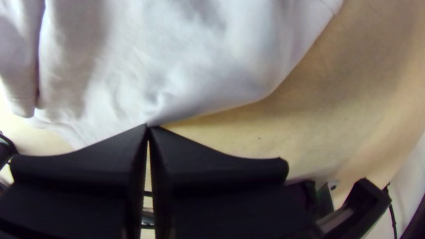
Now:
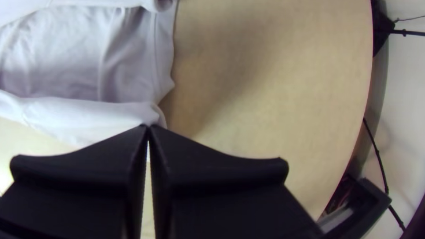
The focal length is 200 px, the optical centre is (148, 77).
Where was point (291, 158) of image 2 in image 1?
out of view
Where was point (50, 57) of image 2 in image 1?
out of view
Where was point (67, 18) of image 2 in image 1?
out of view
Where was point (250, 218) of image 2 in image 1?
on the gripper
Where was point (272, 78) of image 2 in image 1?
out of view
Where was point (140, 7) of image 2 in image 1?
out of view
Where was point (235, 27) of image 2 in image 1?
out of view
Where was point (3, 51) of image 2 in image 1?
out of view
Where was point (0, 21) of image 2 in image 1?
out of view
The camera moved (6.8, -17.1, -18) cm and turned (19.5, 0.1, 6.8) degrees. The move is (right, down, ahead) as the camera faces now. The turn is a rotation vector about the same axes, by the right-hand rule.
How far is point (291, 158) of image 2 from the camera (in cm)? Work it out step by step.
Match in image 1: out of view, so can't triangulate
Depth: about 20.2 cm
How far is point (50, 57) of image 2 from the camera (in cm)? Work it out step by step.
Match in image 1: out of view, so can't triangulate
Depth: about 23.2 cm
